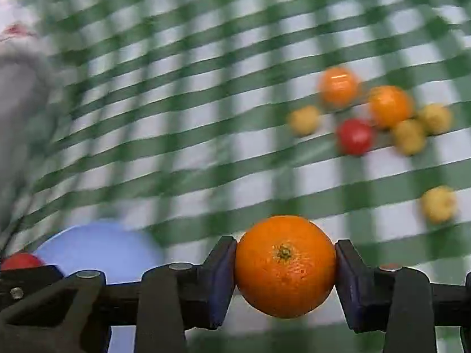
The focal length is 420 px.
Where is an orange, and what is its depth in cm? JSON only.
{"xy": [286, 265], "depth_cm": 12.4}
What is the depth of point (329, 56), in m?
0.450
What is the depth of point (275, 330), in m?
0.283
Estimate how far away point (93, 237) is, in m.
0.368
